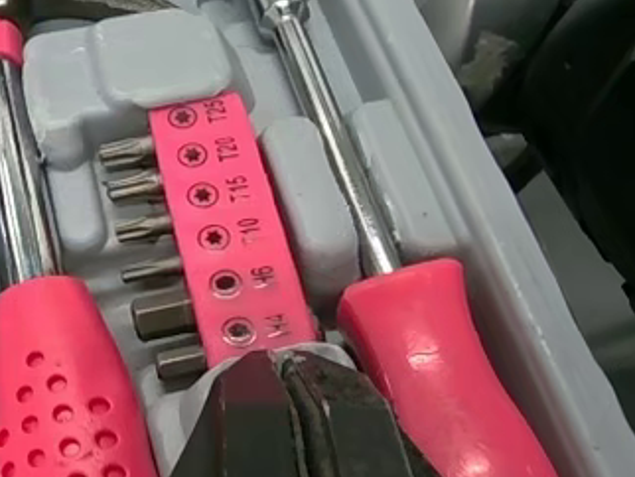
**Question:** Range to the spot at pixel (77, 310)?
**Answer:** 10.0 centimetres

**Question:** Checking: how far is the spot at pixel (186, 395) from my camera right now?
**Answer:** 10.2 centimetres

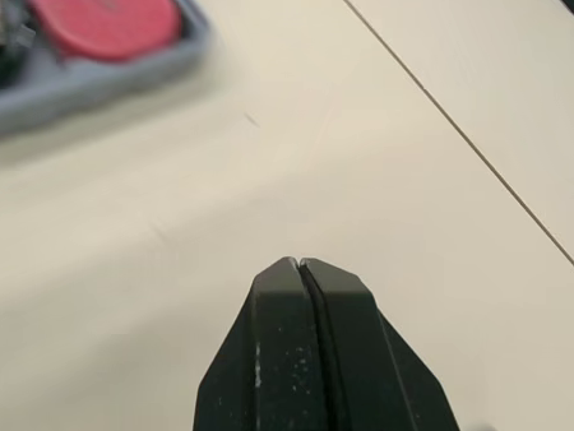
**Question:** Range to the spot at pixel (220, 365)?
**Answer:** 6.7 centimetres

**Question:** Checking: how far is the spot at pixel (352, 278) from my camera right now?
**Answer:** 8.2 centimetres

